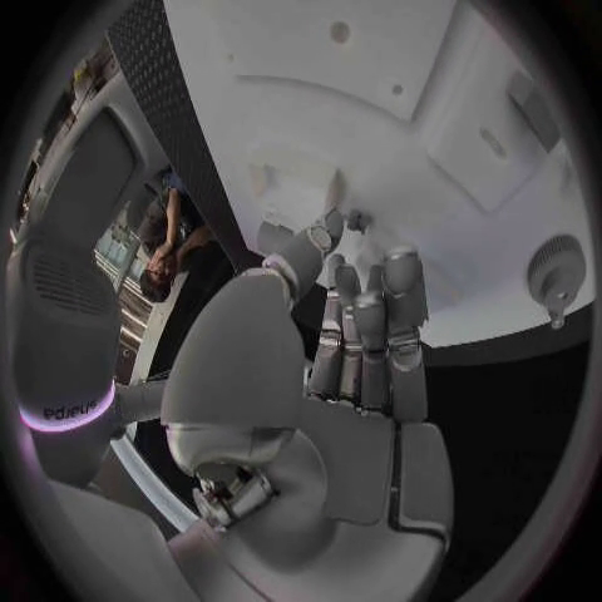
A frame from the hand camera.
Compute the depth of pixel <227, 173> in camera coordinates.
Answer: about 15.5 centimetres
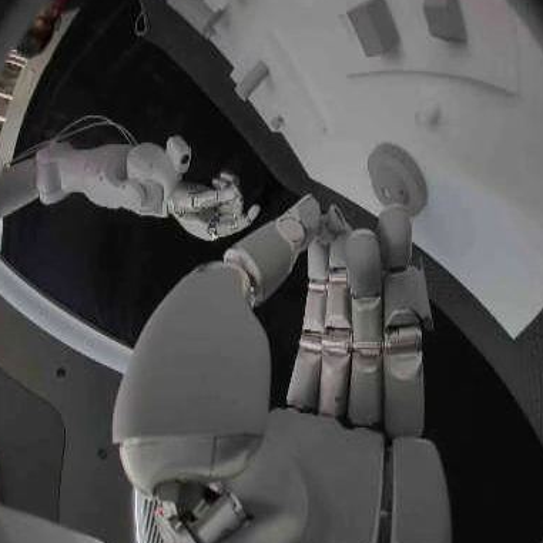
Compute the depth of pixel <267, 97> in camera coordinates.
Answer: about 18.3 centimetres
